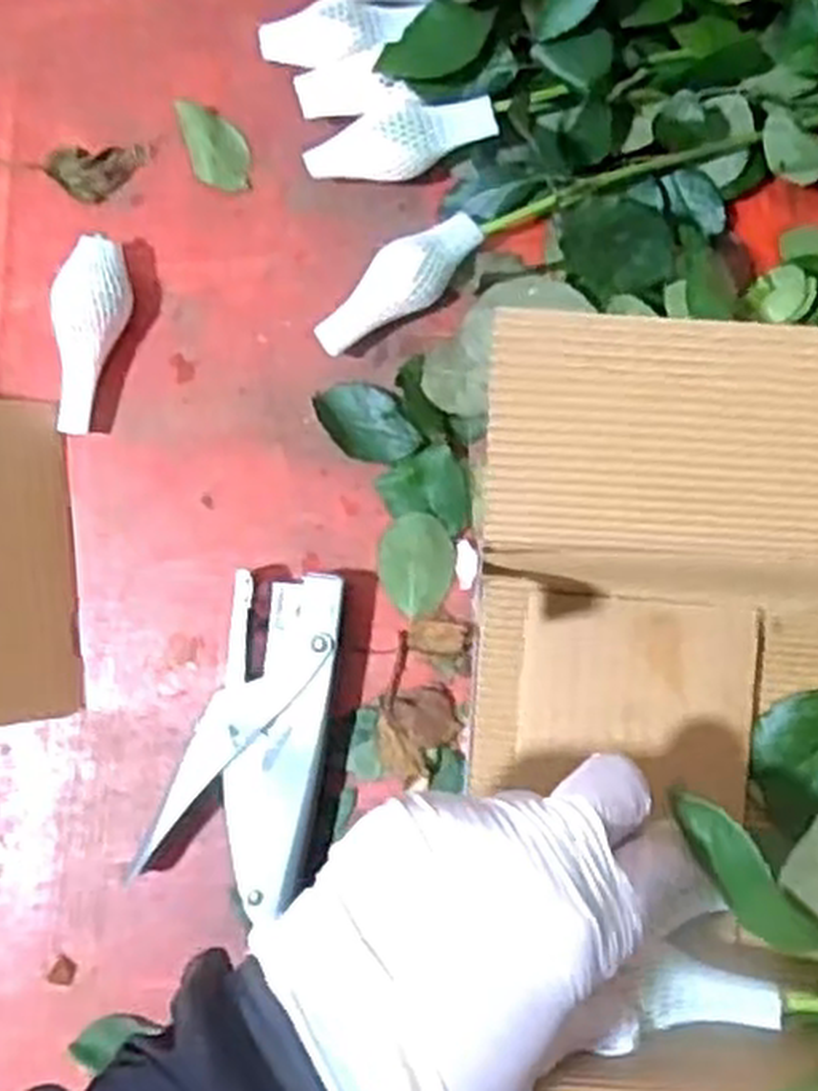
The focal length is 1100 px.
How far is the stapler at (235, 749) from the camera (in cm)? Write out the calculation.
Opposite edges: (340, 577), (233, 875)
Physical span ≈ 13.8 cm
Apparent span = √((340 - 233)² + (875 - 577)²) = 317 px
Depth = focal length · physical span / apparent span = 1100 · 13.8 / 317 = 47.9 cm
